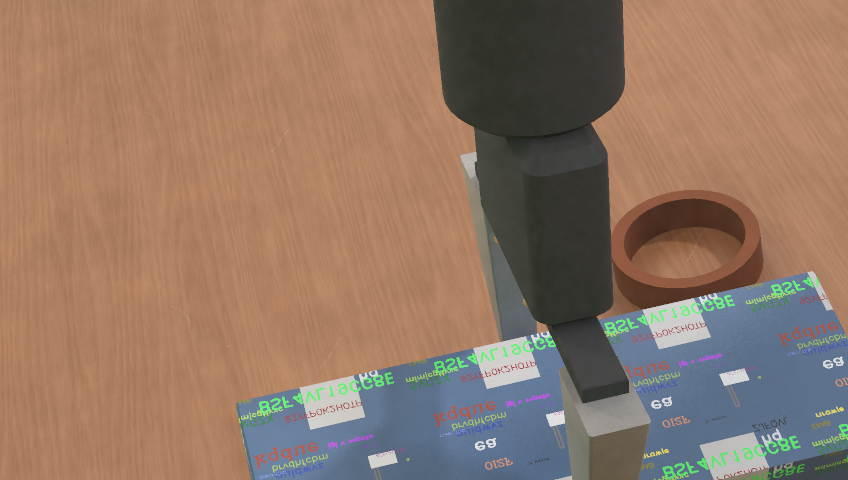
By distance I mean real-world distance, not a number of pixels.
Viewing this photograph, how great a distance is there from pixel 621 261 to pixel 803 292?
50.5 cm

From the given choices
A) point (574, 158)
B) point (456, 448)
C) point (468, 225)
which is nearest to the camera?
point (574, 158)

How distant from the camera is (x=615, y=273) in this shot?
114.9 cm

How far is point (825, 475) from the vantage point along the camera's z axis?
0.602 meters

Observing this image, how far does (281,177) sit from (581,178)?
0.821 m

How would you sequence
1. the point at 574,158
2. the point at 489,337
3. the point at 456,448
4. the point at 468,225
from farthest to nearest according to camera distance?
1. the point at 468,225
2. the point at 489,337
3. the point at 456,448
4. the point at 574,158

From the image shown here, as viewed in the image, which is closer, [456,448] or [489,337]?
[456,448]

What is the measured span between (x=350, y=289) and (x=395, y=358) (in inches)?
3.13

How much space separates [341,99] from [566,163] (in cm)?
88.0

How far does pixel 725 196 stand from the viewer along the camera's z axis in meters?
1.166

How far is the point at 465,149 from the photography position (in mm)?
1301

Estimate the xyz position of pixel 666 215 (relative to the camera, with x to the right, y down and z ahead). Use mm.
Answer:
(157, -16, 1180)

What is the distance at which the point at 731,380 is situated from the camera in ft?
2.006

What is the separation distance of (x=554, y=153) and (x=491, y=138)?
0.042m

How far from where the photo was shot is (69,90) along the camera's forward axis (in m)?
1.471

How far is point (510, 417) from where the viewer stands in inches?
23.83

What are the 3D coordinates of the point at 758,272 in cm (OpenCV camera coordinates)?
(20.7, 2.0, 113.4)

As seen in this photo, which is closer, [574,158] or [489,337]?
[574,158]

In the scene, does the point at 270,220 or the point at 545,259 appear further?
the point at 270,220

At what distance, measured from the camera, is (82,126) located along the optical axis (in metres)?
1.426

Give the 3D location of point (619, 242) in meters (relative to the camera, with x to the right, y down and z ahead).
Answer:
(0.123, 0.002, 1.153)

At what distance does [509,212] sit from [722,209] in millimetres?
638

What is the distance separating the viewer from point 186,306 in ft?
4.040
